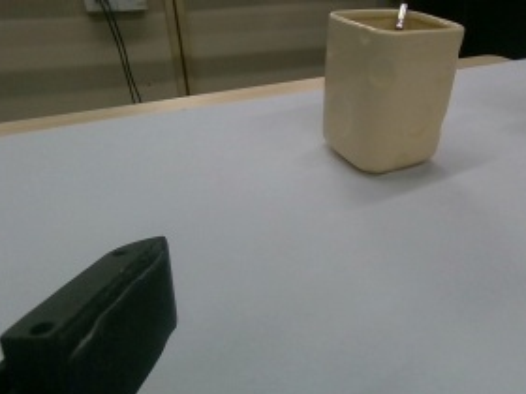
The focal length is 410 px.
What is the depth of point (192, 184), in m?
0.308
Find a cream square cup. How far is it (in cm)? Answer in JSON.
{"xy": [391, 66], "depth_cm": 27.3}
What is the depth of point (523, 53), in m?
1.278
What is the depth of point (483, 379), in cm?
18.6
